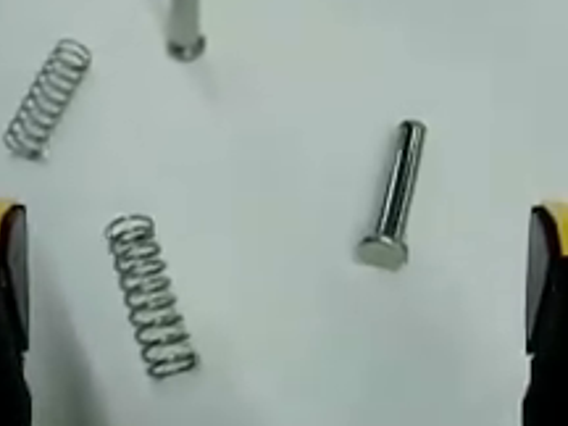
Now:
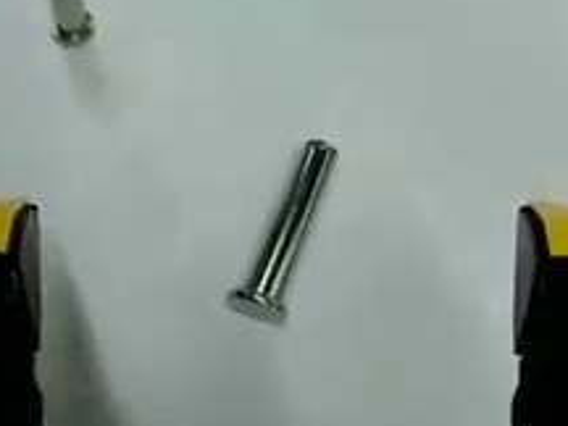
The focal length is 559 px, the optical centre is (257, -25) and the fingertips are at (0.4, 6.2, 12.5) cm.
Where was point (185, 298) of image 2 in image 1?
[313, 254]
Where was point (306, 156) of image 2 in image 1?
[402, 132]
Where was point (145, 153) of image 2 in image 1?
[254, 146]
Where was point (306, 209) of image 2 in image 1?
[411, 171]
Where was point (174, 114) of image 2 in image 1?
[282, 110]
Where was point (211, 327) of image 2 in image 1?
[339, 275]
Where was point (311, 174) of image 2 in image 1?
[410, 145]
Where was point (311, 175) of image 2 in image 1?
[410, 146]
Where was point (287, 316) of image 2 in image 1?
[408, 259]
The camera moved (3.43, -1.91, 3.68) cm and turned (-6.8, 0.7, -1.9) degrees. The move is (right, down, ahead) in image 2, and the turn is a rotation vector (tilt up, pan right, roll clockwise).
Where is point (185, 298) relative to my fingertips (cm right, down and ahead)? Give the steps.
In image 1: (313, 254)
Lens distortion: too large to triangulate
Depth ≈ 13.7 cm
Right of the camera ≈ -2.0 cm
Down from the camera ≈ 9.0 cm
From the fingertips = (right, down, depth) − fingertips = (-2.0, 9.0, 13.7) − (0.4, 6.2, 12.5) = (-2.4, 2.8, 1.2) cm
Would closing now pinch that exact spot? no
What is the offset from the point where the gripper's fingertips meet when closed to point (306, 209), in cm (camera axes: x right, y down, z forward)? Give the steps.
In image 1: (411, 171)
Lens distortion: significant, but it mostly cancels in the depth
Without the rotation = (411, 171) rotated by (6.8, -0.7, 1.9) degrees = (393, 103)
Disparity in y = 103 − 209 = -106 px
Pixels from centre = 103 − (-25) = 128 px
Depth = (focal length × move down − pixels from centre × move ahead) ÷ disparity = (559 × (-1.91) − 128 × 3.68) ÷ (-106) = (-1067.69 − 471.04) ÷ (-106) = -1538.73 ÷ (-106) = 14.5 cm
Right of the camera ≈ 1.4 cm
Down from the camera ≈ 6.5 cm
From the fingertips = (right, down, depth) − fingertips = (1.4, 6.5, 14.5) − (0.4, 6.2, 12.5) = (1.0, 0.3, 2.0) cm
Would closing now pinch that exact spot? no
